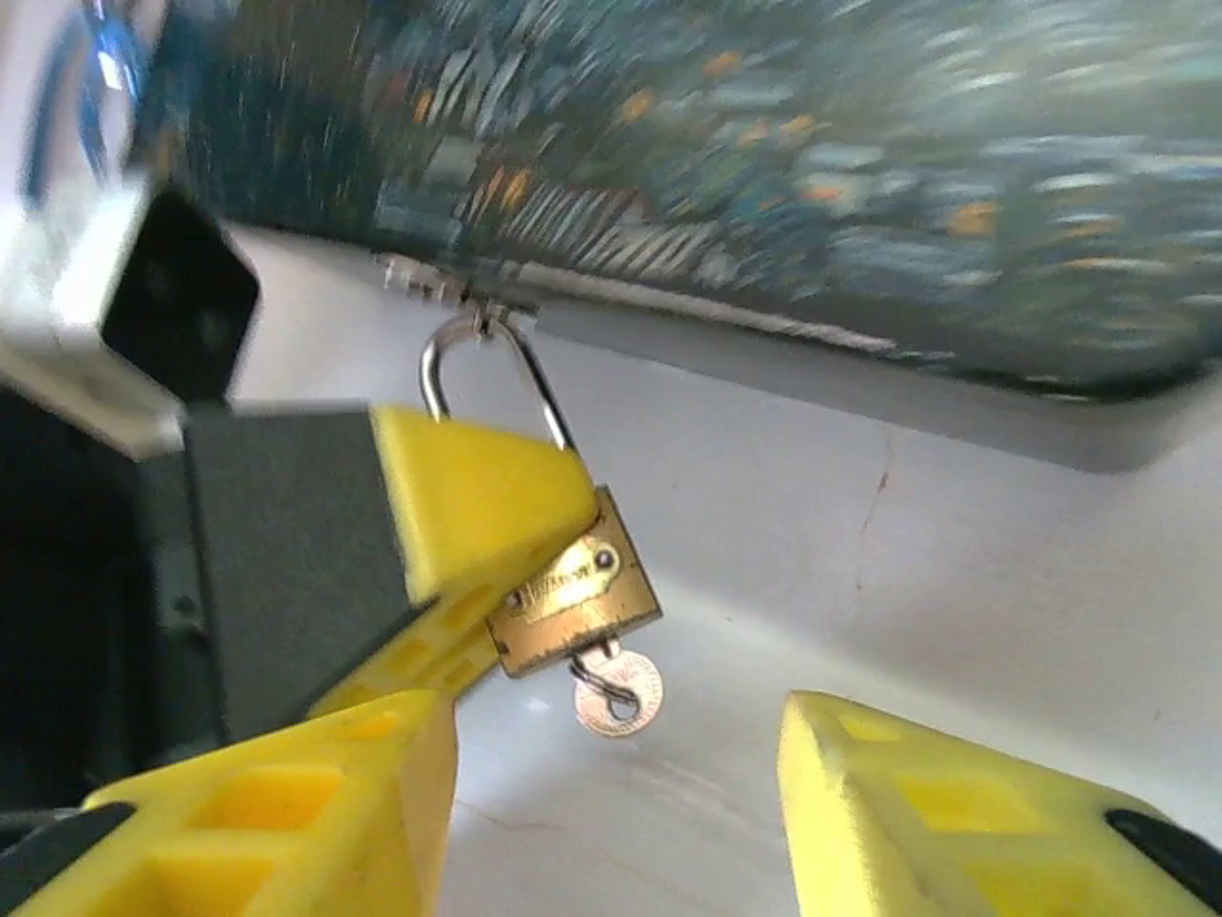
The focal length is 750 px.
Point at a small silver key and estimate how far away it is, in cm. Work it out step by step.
Pixel: (617, 696)
Edges: (613, 638), (623, 735)
Span in pixels = sqrt((623 - 613)^2 + (735 - 638)^2) = 98 px
Physical span ≈ 1.8 cm
Distance from the camera = focal length * physical span / span in pixels = 750 * 1.8 / 98 = 13.8 cm
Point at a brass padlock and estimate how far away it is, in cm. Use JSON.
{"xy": [592, 597], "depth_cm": 13.0}
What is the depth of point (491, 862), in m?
0.208
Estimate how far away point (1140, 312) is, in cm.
7.0
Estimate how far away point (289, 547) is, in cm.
11.5
